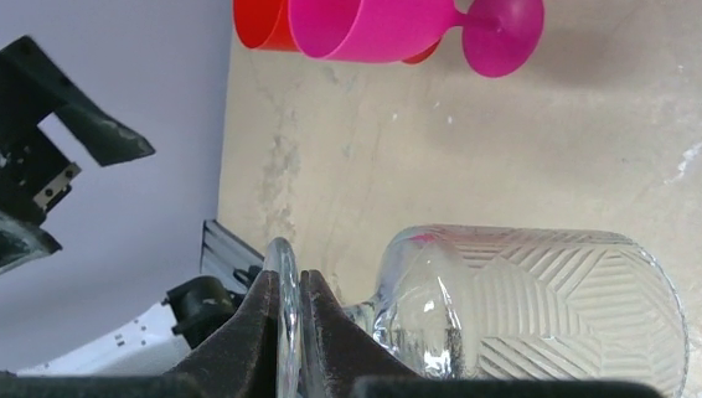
### The spot at pixel column 698, row 11 and the spot at pixel column 590, row 113: which is further from the camera? Format: JSON
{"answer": "spot at pixel column 590, row 113"}

### Quick one: depth of the spot at pixel column 217, row 132 in millimeters? Roughly is fine. Format: JSON
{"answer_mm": 883}

### Tell me the distance from the viewpoint to the spot at pixel column 264, row 61. (Unit: millimeters) Roughly is fine. Format: JSON
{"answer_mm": 745}

### Can you tell how far the spot at pixel column 600, row 248 is from the camera in millimeters? Roughly is fine. Format: JSON
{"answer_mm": 167}

### distance camera the spot at pixel column 390, row 384
(Unit: millimeters) Roughly is fine. Format: JSON
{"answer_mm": 33}

### Depth to the spot at pixel column 252, row 83, please. (Unit: millimeters) Roughly is fine. Format: JSON
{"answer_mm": 775}

### What distance separates the spot at pixel column 264, row 61 from the spot at pixel column 252, row 83 in millimeters? Roughly is fine. Format: JSON
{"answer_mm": 45}

